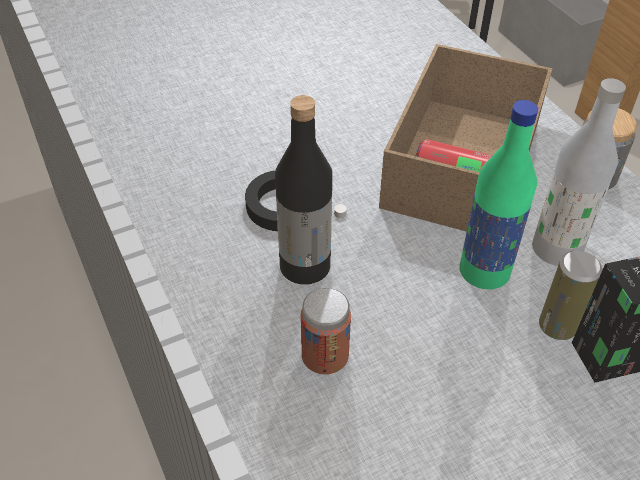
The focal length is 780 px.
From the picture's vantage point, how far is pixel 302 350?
40.16 inches

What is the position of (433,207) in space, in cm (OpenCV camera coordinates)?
(17.5, -5.0, 119.5)

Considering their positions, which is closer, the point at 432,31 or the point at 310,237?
the point at 310,237

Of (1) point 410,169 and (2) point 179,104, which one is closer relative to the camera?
(1) point 410,169

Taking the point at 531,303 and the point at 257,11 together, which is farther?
the point at 257,11

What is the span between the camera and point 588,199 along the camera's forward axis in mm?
1056

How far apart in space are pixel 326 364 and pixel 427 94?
0.576 m

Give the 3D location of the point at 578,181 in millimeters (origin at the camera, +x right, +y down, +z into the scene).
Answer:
(345, -78, 1037)

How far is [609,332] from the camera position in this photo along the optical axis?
3.156ft

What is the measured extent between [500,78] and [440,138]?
144mm

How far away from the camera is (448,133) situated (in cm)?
136.0

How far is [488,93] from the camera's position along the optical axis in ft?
4.481

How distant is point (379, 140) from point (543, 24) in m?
1.820

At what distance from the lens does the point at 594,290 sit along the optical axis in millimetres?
979

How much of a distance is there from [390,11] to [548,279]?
751 millimetres

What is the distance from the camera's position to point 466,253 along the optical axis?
43.72 inches

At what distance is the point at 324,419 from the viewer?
3.234ft

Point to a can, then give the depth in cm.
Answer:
[569,294], 99.5 cm
